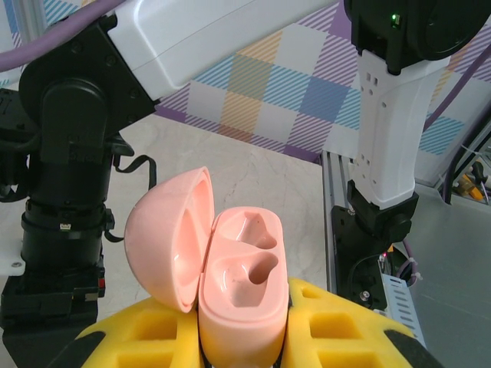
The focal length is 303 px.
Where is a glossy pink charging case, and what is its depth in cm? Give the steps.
Pixel: (244, 288)
Edges: (153, 188), (283, 333)
Size in pixels = √((283 − 153)² + (333 − 188)²) = 195 px
Real size ≈ 4.3 cm
Depth = focal length × real size ÷ size in pixels = 303 × 4.3 ÷ 195 = 6.7 cm
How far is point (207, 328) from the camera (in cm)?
6.1
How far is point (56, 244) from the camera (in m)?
0.22
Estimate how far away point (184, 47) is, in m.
0.18
